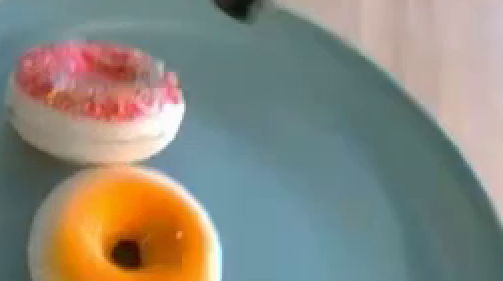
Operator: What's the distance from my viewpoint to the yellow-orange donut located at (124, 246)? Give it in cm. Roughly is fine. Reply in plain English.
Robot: In camera coordinates, the yellow-orange donut located at (124, 246) has a depth of 16 cm.
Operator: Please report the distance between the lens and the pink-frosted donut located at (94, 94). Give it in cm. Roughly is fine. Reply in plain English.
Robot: In camera coordinates, the pink-frosted donut located at (94, 94) has a depth of 17 cm.
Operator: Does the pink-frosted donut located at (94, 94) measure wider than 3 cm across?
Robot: yes
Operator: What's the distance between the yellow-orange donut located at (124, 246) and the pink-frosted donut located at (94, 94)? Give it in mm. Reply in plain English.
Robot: As the crow flies, the yellow-orange donut located at (124, 246) to the pink-frosted donut located at (94, 94) is 40 mm.
